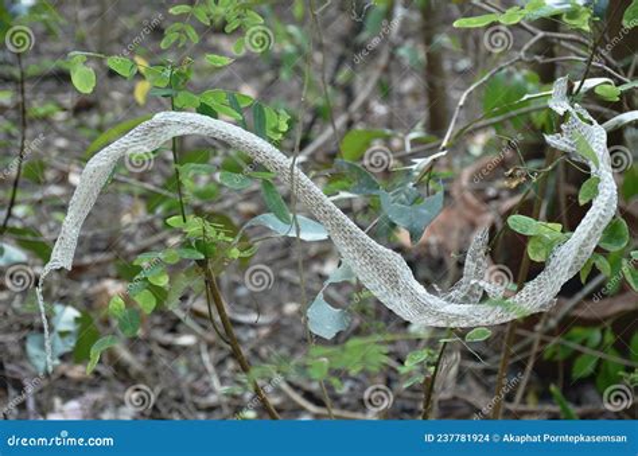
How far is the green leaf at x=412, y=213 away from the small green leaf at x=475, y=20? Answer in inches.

9.2 in

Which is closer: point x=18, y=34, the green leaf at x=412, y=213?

the green leaf at x=412, y=213

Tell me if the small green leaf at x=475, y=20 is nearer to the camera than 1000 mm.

nope

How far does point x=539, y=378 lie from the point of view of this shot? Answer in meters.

2.356 m

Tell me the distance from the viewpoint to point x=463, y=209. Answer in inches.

102.6 in

